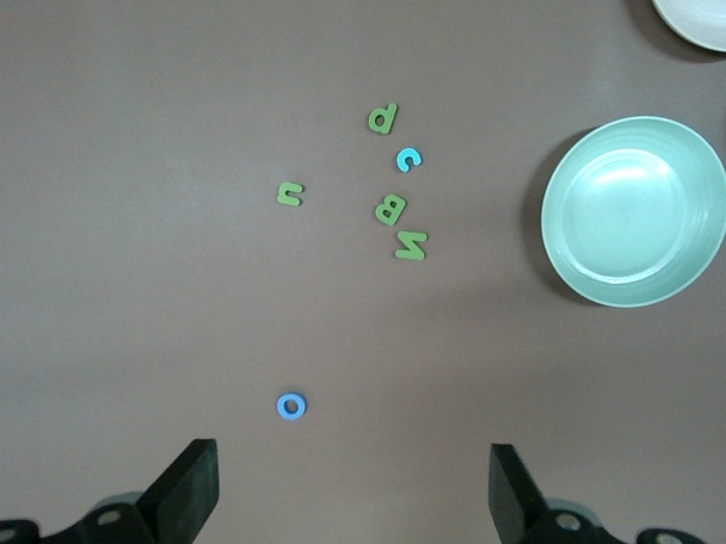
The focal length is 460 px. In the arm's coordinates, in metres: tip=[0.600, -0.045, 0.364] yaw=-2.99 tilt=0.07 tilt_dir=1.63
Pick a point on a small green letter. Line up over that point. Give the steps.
Small green letter: at (388, 211)
Spot straight below the gripper: (376, 296)
Offset right in the image ≈ 0.015 m
Offset up in the image ≈ 0.095 m
Image right, in the arm's axes = (cos(yaw), sin(yaw)) = (cos(-2.99), sin(-2.99)) = (-0.989, -0.151)
Image up, in the arm's axes = (-sin(yaw), cos(yaw)) = (0.151, -0.989)
Move = offset right × image right + offset up × image up = 0.015 × (-0.989, -0.151) + 0.095 × (0.151, -0.989) = (0.000, -0.096) m
New position = tip + move = (0.600, -0.045) + (0.000, -0.096) = (0.600, -0.141) m
Distance to move = √(0.000² + (-0.096)²) = 0.096 m
Lined up before moving (within 0.02 m)? 0.096 ≥ 0.02, so no
